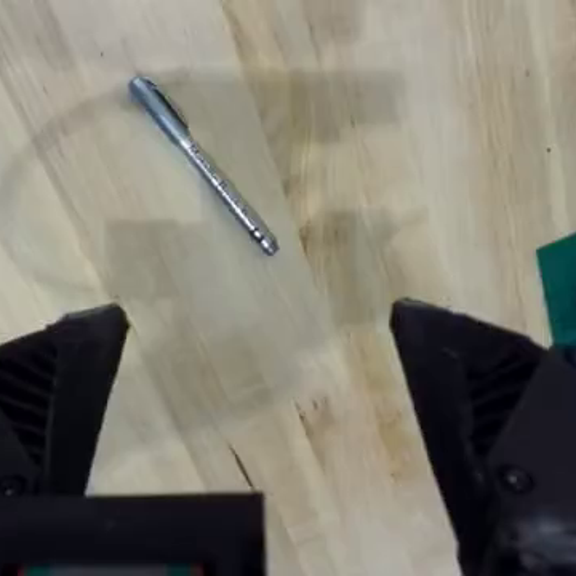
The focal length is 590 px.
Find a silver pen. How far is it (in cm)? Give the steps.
Position in the image: (146, 93)
Endpoints: (133, 78), (277, 248)
Size in the image = √((277 - 133)² + (248 - 78)²) = 223 px
Actual size ≈ 14.0 cm
Depth = focal length × actual size / size in the image = 590 × 14.0 / 223 = 37.0 cm
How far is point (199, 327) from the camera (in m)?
0.418
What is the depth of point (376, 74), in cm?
37.1
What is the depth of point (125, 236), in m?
0.386
